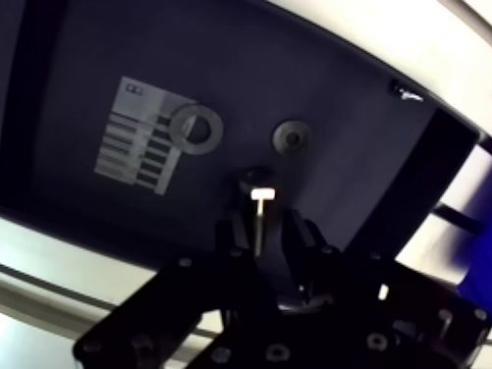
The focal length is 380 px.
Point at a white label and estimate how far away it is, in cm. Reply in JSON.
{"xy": [134, 147], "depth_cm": 17.0}
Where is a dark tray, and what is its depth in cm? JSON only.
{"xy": [20, 118], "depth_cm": 15.1}
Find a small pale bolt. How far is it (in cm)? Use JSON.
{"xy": [260, 208], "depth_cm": 16.9}
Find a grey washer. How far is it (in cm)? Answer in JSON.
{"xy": [196, 126], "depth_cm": 16.3}
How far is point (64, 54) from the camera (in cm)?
14.7
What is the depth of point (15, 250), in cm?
21.6
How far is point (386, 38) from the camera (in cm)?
14.4
